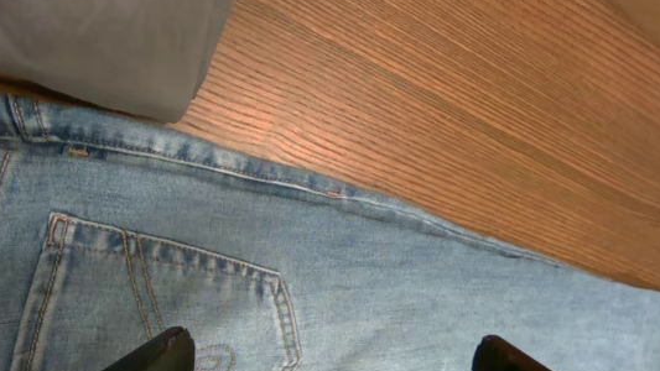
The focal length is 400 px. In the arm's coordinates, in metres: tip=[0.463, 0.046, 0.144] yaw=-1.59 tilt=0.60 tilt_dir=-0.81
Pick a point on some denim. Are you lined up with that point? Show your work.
Denim: pixel (128, 231)
Spot straight below the gripper: (223, 256)
Offset right in the image ≈ -0.047 m
Offset up in the image ≈ 0.016 m
Image right, in the arm's axes = (cos(yaw), sin(yaw)) = (cos(-1.59), sin(-1.59)) = (-0.019, -1.000)
Image up, in the arm's axes = (-sin(yaw), cos(yaw)) = (1.000, -0.019)
Move = offset right × image right + offset up × image up = -0.047 × (-0.019, -1.000) + 0.016 × (1.000, -0.019) = (0.017, 0.047) m
Goal = tip + move = (0.463, 0.046) + (0.017, 0.047) = (0.480, 0.093) m
Length of the move = √(0.017² + 0.047²) = 0.050 m
Lined up (within 0.02 m)? 0.050 ≥ 0.02, so no
